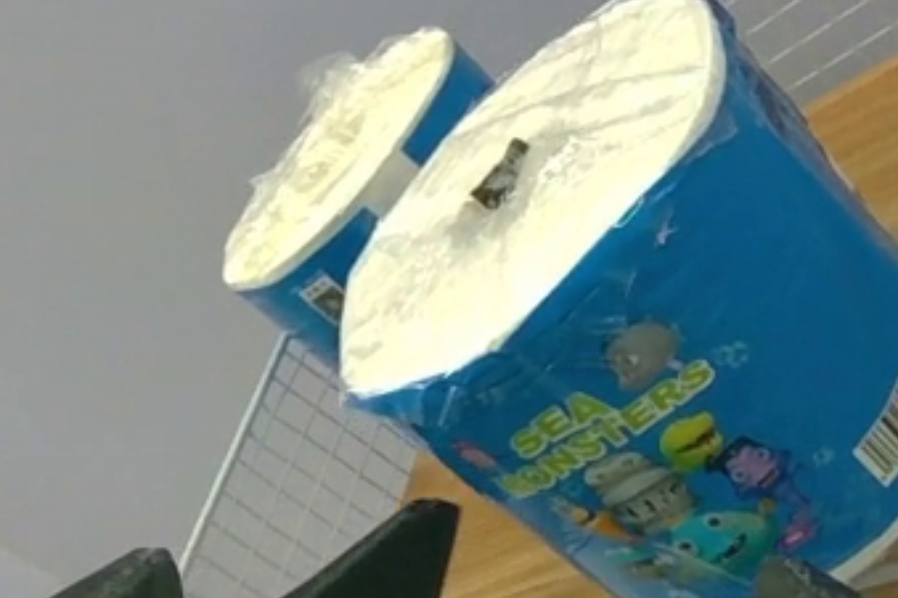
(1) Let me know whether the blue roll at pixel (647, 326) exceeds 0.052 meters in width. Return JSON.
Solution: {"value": true}
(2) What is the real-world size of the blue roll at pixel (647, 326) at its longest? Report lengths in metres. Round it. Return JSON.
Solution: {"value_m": 0.14}
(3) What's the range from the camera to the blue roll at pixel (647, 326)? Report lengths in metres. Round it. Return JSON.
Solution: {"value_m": 0.21}
